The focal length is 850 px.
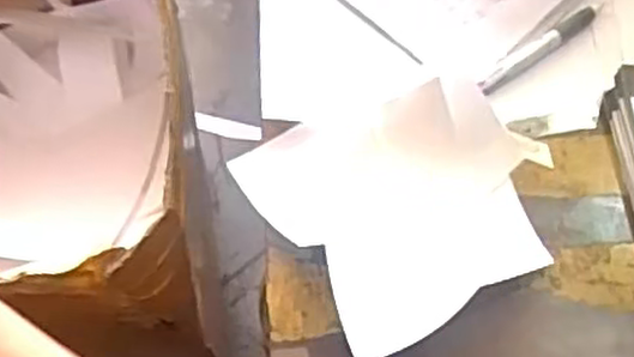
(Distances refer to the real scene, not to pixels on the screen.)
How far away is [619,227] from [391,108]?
17.4 centimetres

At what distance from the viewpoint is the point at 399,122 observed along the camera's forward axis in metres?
0.581

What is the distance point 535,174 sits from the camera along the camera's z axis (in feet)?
1.924

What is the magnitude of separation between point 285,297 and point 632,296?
223mm

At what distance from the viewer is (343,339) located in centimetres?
49.6

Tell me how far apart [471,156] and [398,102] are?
6.2 centimetres

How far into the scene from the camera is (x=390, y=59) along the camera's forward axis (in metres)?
0.608

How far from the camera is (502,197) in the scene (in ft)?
1.856

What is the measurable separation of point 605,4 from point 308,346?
1.218 feet

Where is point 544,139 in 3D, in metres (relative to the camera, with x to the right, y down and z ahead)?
(0.164, -0.028, 0.606)

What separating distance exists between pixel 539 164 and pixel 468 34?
125 millimetres

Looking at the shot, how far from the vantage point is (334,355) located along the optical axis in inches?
19.46

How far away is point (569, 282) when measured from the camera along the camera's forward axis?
0.539 m

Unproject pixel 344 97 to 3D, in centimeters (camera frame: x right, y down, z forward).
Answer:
(2.0, -5.5, 58.8)

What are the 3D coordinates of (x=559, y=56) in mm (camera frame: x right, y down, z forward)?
(184, -92, 639)

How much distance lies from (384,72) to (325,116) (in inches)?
2.08

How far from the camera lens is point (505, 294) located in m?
0.524

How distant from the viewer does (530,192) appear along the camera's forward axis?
57.8 cm
